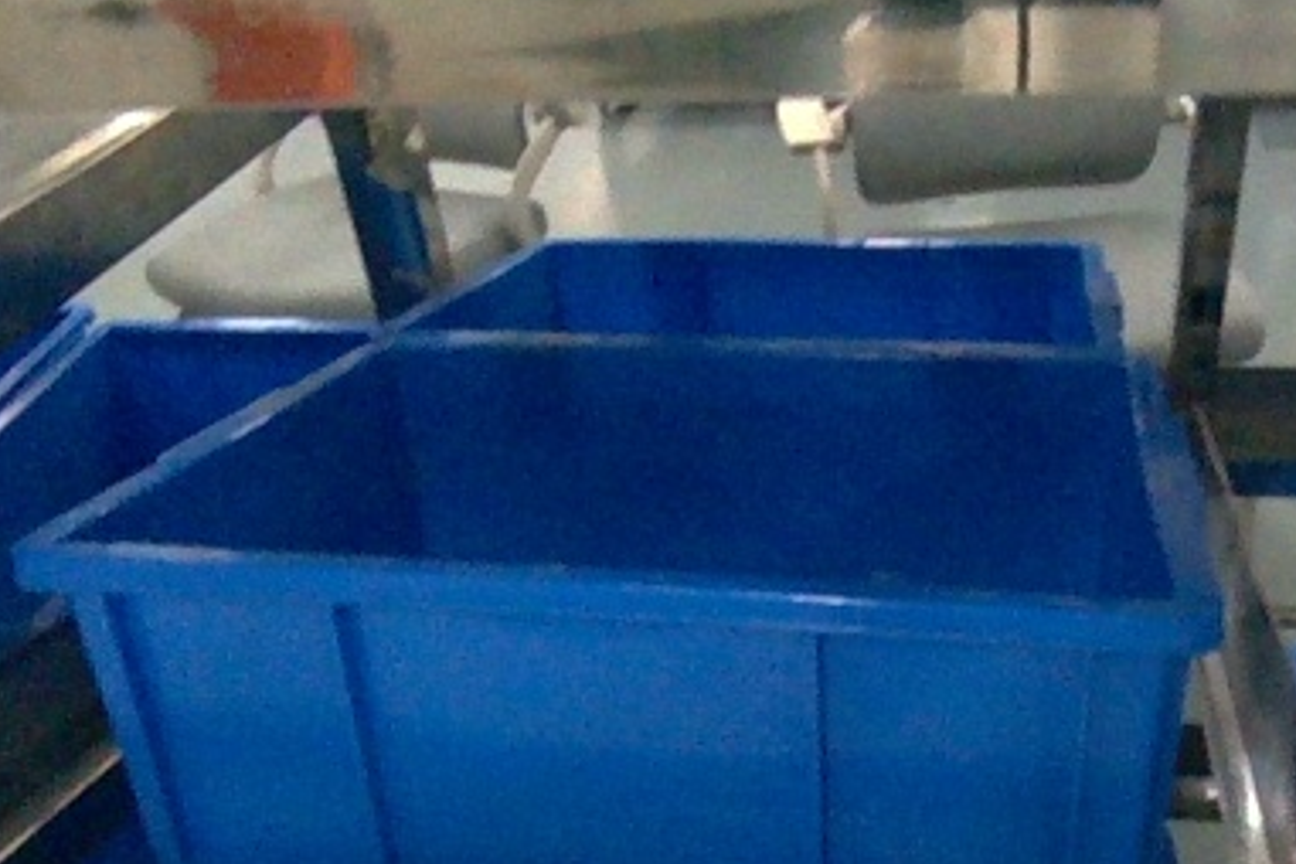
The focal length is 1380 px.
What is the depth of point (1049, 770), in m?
0.511
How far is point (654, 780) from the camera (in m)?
0.541
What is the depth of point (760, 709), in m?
0.515
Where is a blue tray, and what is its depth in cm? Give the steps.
Pixel: (807, 637)
Opposite edges: (80, 619), (1192, 659)
Span in pixels = sqrt((1192 - 80)^2 + (659 - 619)^2) = 1113 px
Physical span ≈ 43.2 cm
Distance = focal length * physical span / span in pixels = 1380 * 43.2 / 1113 = 53.6 cm
